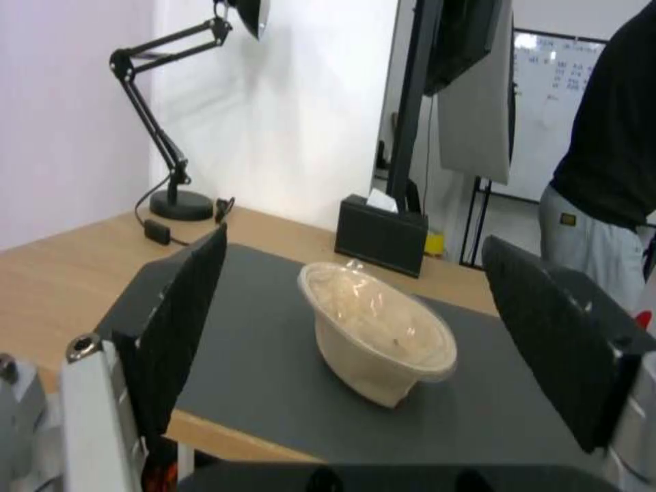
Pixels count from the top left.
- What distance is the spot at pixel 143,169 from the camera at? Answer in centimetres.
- Roughly 99.8 centimetres.
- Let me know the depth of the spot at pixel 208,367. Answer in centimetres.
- Roughly 37.5 centimetres.
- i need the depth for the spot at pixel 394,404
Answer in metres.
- Roughly 0.359 metres.
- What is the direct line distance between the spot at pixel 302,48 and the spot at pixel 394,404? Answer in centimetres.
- Roughly 73.8 centimetres.
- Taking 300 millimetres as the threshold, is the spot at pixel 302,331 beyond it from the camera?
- Yes.
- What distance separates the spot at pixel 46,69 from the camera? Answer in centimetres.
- Roughly 72.3 centimetres.
